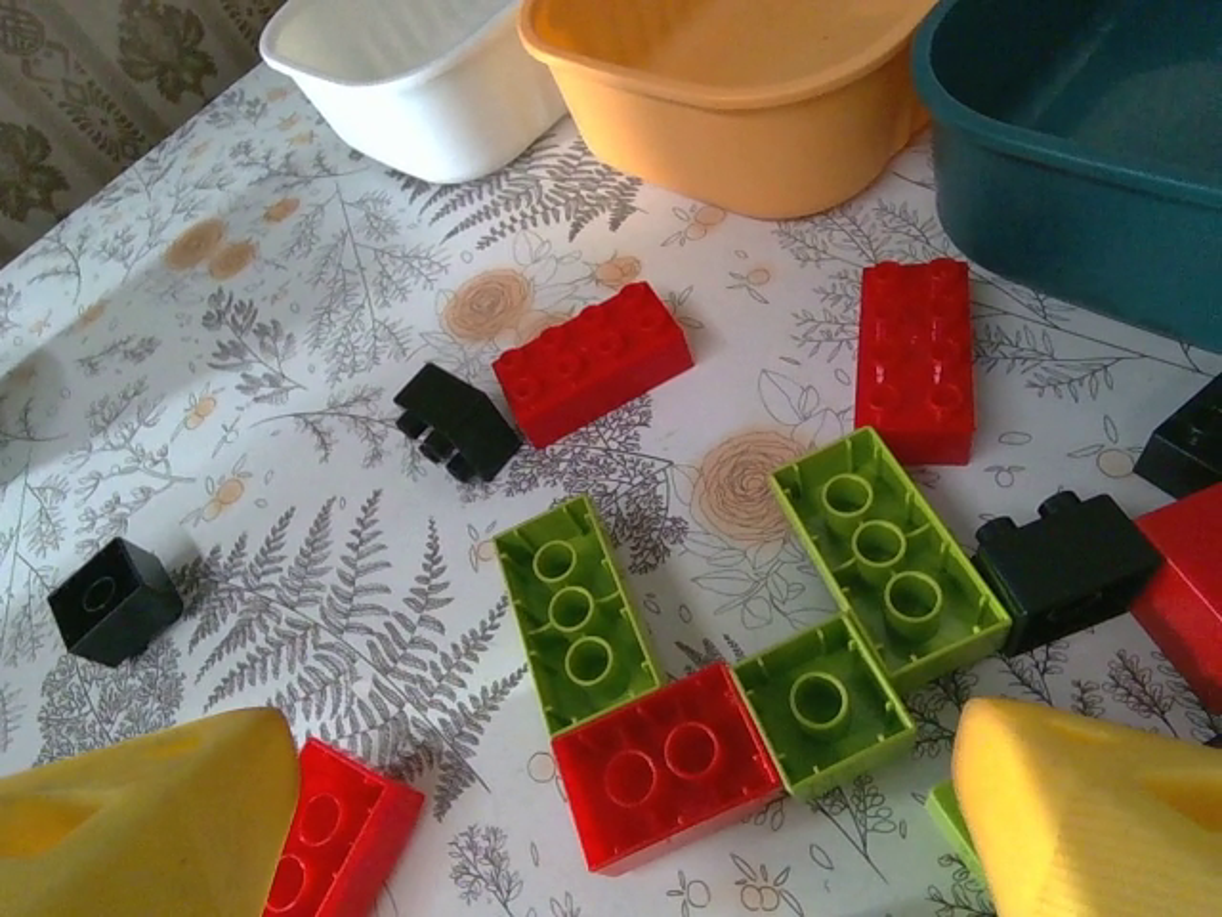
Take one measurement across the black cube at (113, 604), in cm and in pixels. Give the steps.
Actual size ≈ 3.7 cm
Opposite edges: (81, 568), (148, 644)
Size in pixels = √((148 - 81)² + (644 - 568)²) = 101 px
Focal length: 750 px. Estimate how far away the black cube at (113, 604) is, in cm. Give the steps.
Distance from the camera = focal length · actual size / size in pixels = 750 · 3.7 / 101 = 27.5 cm
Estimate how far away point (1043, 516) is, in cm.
17.7
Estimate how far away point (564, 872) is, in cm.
18.9
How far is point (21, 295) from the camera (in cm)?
44.3
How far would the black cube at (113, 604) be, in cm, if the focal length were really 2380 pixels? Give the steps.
Distance from the camera = focal length · actual size / size in pixels = 2380 · 3.7 / 101 = 87.2 cm
